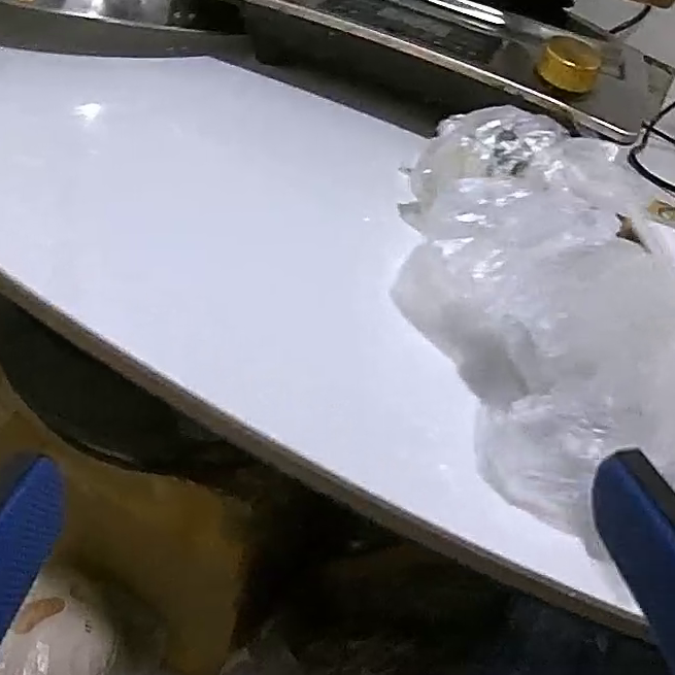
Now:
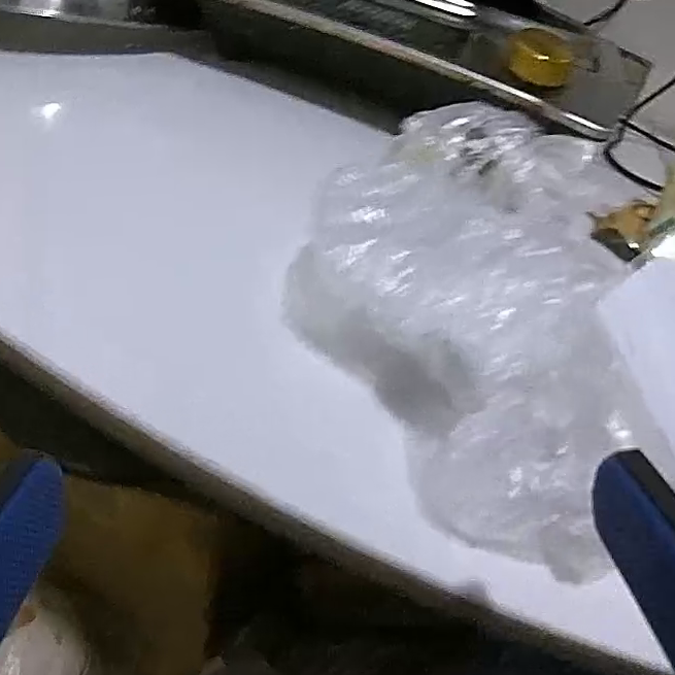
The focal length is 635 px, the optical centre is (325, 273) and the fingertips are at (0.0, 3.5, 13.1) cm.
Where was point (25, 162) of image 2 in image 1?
[72, 160]
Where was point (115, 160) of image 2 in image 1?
[164, 158]
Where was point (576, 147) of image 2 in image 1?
[603, 150]
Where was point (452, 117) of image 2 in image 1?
[486, 120]
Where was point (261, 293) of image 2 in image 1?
[310, 286]
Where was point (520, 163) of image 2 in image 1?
[549, 164]
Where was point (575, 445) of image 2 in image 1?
[611, 427]
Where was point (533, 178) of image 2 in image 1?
[561, 179]
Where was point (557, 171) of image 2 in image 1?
[583, 172]
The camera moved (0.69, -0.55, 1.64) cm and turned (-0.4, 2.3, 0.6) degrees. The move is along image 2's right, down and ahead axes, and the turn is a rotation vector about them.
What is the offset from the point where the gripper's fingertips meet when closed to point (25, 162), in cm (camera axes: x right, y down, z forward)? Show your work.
In image 1: (72, 160)
Lens distortion: too large to triangulate
Depth by eye ≈ 27.5 cm
Right of the camera ≈ -14.3 cm
Down from the camera ≈ -5.3 cm
From the fingertips = (right, down, depth) - fingertips = (-14.3, -5.3, 27.5) - (0.0, 3.5, 13.1) = (-14.3, -8.8, 14.4) cm
Would closing now pinch that exact spot? no
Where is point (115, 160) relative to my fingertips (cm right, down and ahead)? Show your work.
In image 1: (164, 158)
Lens distortion: too large to triangulate
Depth by eye ≈ 29.7 cm
Right of the camera ≈ -10.3 cm
Down from the camera ≈ -5.6 cm
From the fingertips = (right, down, depth) - fingertips = (-10.3, -5.6, 29.7) - (0.0, 3.5, 13.1) = (-10.3, -9.1, 16.6) cm
Would closing now pinch that exact spot? no
